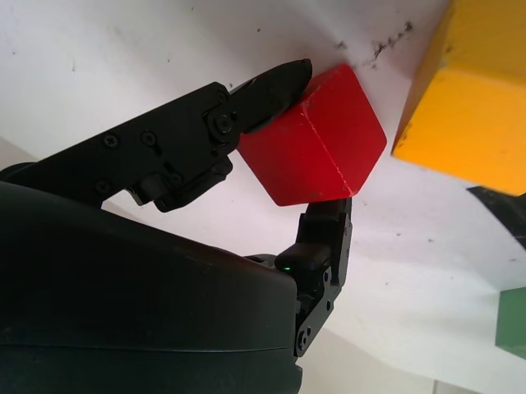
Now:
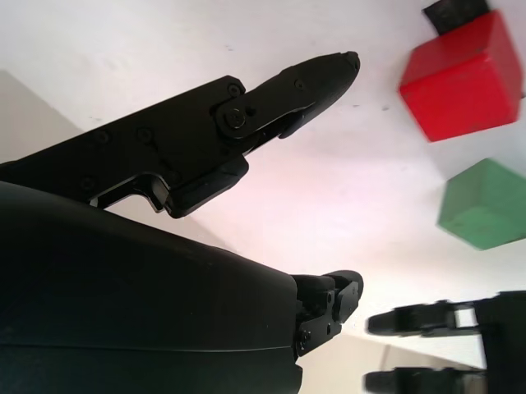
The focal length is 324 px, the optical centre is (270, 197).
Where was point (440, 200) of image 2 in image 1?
[493, 302]
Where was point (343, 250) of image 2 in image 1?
[391, 318]
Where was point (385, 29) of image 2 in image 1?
[428, 194]
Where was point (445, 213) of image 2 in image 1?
[502, 335]
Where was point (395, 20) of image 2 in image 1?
[439, 190]
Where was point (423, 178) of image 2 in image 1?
[474, 286]
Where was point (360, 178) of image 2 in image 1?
[406, 277]
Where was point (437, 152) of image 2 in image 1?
[488, 273]
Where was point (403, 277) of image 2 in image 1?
[455, 343]
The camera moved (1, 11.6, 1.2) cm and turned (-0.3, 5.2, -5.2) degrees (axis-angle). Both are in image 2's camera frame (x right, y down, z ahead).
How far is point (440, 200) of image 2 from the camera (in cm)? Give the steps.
In image 1: (493, 302)
Lens distortion: small
With the camera's turn undone = (493, 302) rotated by (0.3, -5.2, 5.2) degrees = (442, 312)
Parallax in y = 312 - 200 = 112 px
Pixels from centre = 312 - 197 = 115 px
Depth = (focal length · move down - pixels from centre · move ahead) / parallax = (324 · 11.6 - 115 · 1.2) / 112 = (3758.4 - 138) / 112 = 3620.4 / 112 = 32.3 cm
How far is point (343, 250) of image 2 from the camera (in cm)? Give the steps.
In image 1: (391, 318)
Lens distortion: small
With the camera's turn undone = (391, 318) rotated by (0.3, -5.2, 5.2) degrees = (347, 322)
Parallax in y = 322 - 250 = 72 px
Pixels from centre = 322 - 197 = 125 px
Depth = (focal length · move down - pixels from centre · move ahead) / parallax = (324 · 11.6 - 125 · 1.2) / 72 = (3758.4 - 150) / 72 = 3608.4 / 72 = 50.1 cm
